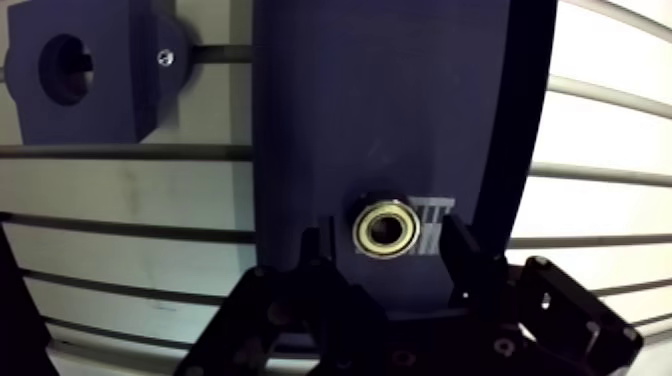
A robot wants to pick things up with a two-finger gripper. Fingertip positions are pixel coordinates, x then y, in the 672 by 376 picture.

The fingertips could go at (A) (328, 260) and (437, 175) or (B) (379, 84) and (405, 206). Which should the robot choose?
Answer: A

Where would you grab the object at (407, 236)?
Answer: [[332, 247], [437, 196]]

